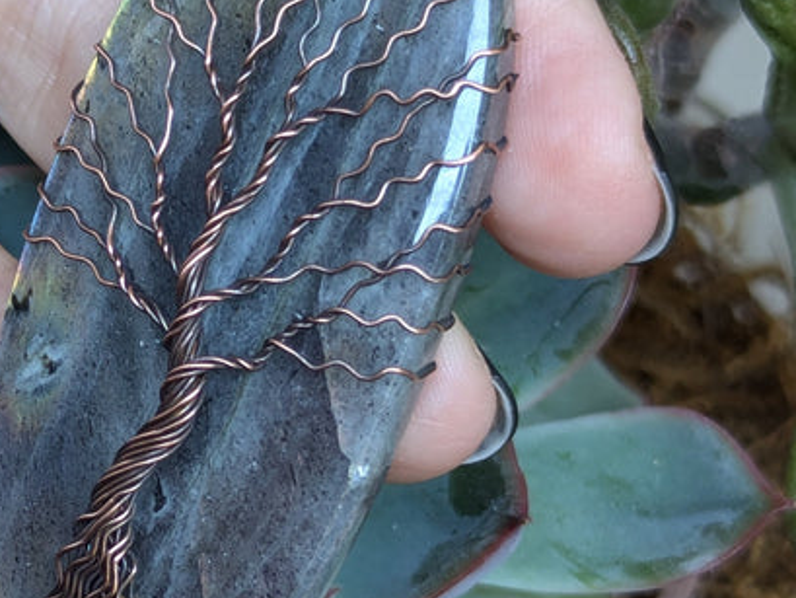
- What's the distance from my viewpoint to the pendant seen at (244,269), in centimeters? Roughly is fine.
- Approximately 16 centimeters
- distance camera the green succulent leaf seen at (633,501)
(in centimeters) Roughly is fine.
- Approximately 17 centimeters
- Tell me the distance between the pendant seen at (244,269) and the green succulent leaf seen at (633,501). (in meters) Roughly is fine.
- Approximately 0.04 meters
